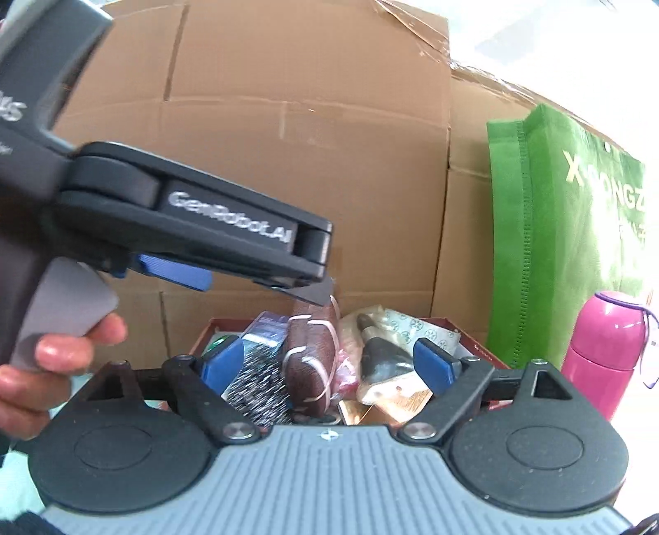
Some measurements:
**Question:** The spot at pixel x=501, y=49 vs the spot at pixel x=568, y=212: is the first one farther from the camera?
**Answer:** yes

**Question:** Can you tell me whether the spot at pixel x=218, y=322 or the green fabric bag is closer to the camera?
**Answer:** the green fabric bag

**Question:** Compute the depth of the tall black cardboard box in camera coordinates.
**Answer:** The camera can't see the tall black cardboard box from here.

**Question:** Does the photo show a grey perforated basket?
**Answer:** no

